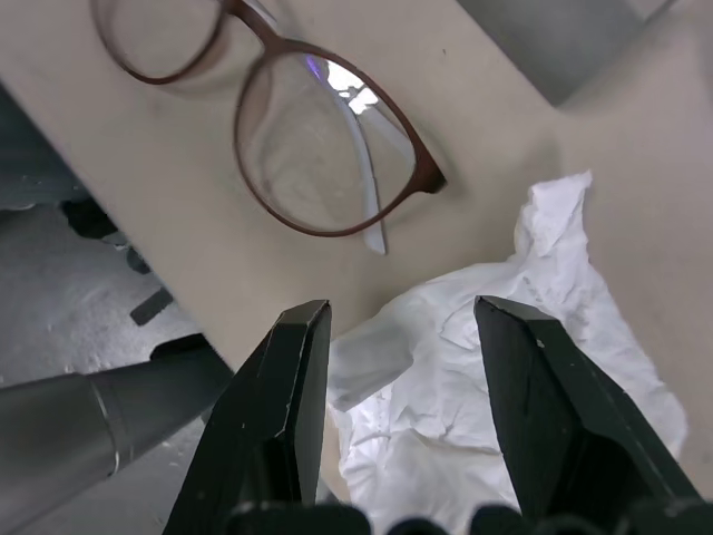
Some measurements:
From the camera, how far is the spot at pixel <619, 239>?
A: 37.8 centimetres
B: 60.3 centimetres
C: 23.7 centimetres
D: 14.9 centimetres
D: 14.9 centimetres
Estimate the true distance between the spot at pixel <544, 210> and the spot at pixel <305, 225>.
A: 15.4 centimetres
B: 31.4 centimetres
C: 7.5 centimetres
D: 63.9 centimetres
C: 7.5 centimetres
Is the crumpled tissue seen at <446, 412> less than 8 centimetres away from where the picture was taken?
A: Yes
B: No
B: No
